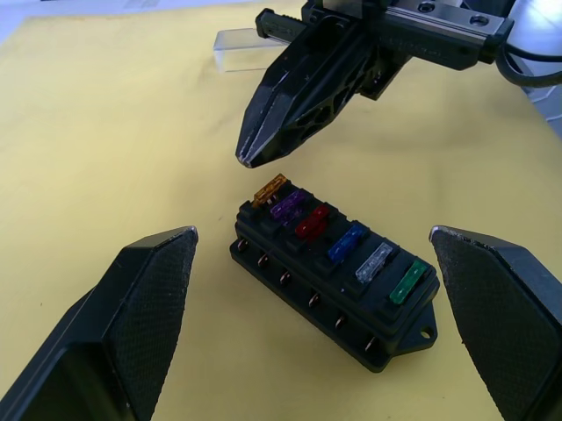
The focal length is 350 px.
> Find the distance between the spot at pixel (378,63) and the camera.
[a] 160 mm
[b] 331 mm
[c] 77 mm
[a] 160 mm
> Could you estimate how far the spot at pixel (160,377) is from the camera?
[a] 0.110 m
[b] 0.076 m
[b] 0.076 m
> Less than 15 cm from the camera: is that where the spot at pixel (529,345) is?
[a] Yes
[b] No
[a] Yes
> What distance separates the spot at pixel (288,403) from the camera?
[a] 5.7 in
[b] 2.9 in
[a] 5.7 in
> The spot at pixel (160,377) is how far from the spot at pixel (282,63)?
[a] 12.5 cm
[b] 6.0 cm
[a] 12.5 cm
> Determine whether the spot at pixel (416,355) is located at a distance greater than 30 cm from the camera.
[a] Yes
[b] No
[b] No
